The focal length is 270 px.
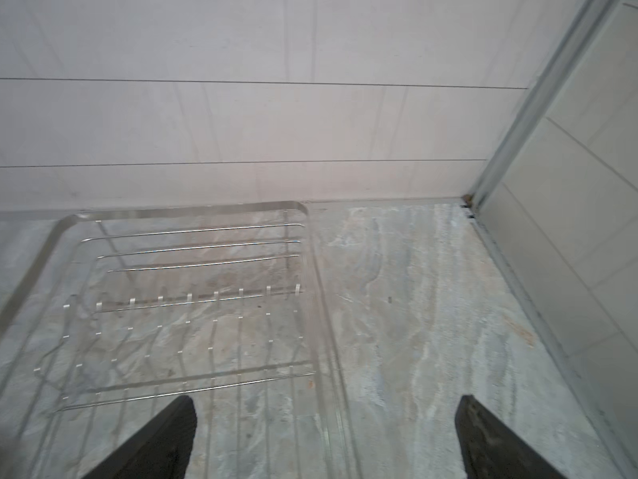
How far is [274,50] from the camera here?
0.38 m

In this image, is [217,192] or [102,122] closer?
[102,122]

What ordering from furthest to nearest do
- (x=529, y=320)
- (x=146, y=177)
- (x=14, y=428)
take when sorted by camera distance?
(x=146, y=177), (x=529, y=320), (x=14, y=428)

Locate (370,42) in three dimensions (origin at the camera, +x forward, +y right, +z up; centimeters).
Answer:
(38.9, 7.0, 25.2)

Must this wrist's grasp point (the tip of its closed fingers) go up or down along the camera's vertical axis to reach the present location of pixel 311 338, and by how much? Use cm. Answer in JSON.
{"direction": "down", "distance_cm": 7.2}

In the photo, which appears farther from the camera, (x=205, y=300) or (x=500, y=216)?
(x=500, y=216)

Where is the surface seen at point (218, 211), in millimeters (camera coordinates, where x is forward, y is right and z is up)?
(513, -192, 47)

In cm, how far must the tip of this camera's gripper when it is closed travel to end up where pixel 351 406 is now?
26.1

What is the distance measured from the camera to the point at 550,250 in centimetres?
44.8

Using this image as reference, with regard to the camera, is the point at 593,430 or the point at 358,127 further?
the point at 358,127

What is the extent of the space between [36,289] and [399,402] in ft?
1.74

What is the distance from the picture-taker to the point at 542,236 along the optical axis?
1.508 feet

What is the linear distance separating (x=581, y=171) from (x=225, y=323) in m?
0.56

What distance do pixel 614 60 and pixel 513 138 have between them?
0.14m

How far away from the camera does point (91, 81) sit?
38.2cm

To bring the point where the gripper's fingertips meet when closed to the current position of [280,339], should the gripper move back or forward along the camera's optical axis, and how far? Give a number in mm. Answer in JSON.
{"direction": "forward", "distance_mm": 269}

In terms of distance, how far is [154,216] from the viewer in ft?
1.61

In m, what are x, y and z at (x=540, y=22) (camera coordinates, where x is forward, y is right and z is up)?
(0.395, 0.307, 0.280)

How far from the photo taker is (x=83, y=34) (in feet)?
1.14

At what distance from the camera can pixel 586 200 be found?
39.8 centimetres

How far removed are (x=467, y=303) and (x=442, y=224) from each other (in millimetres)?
162

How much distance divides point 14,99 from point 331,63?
0.44 m

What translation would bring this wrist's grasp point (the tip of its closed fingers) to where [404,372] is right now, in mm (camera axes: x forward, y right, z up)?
(251, 114, -107)

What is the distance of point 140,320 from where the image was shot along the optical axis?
36.6cm

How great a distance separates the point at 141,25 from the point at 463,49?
17.00 inches

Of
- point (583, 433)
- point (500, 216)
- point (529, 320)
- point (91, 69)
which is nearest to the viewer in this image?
point (583, 433)

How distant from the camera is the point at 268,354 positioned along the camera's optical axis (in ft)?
1.14
